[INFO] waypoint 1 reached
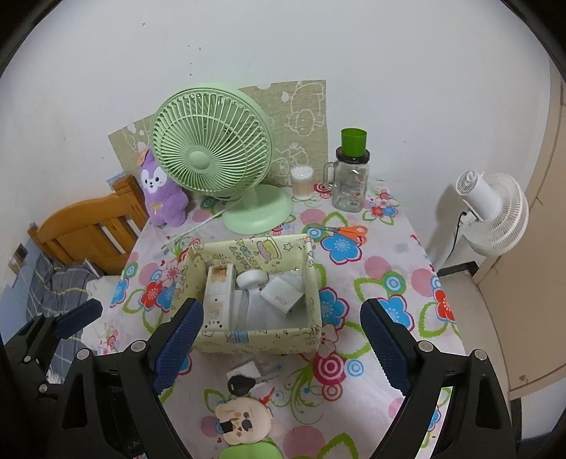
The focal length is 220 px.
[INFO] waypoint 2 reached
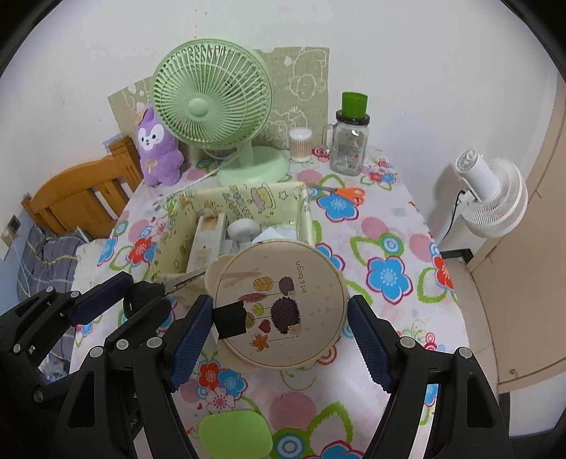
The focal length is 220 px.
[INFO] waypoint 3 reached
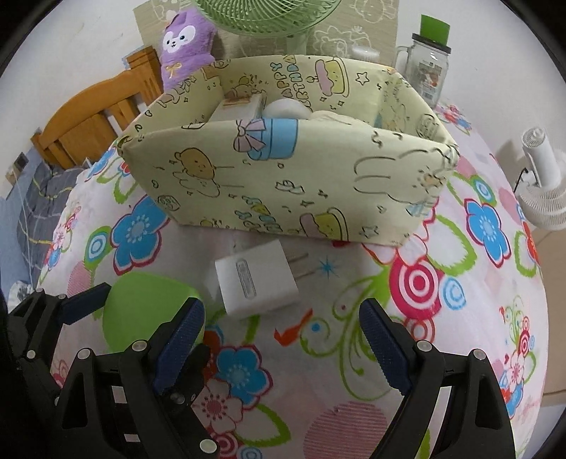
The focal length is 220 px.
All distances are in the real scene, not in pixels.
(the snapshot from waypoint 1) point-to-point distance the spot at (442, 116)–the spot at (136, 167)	90.0 cm
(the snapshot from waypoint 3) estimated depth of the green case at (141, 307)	12.6 cm
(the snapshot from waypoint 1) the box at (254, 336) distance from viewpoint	22.7 cm
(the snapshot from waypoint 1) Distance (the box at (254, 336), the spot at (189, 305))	14.8 cm
